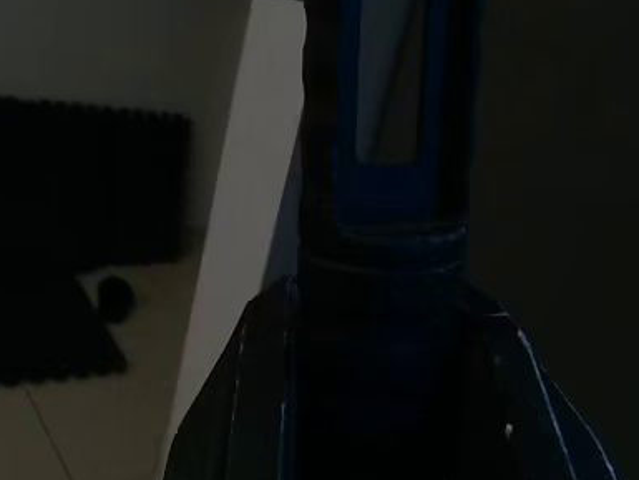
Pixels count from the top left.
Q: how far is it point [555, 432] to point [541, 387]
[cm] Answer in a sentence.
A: The distance separating point [555, 432] and point [541, 387] is roughly 0.7 cm.
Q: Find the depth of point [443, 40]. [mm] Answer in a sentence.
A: Point [443, 40] is at a depth of 77 mm.
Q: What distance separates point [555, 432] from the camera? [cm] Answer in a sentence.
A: Measured from the camera, point [555, 432] is 7.2 cm away.
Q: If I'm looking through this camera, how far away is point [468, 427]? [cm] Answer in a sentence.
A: Point [468, 427] lies at roughly 8.4 cm from the camera.
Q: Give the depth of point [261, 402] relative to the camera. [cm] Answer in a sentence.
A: Point [261, 402] lies at roughly 7.3 cm from the camera.
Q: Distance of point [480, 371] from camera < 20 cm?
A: yes
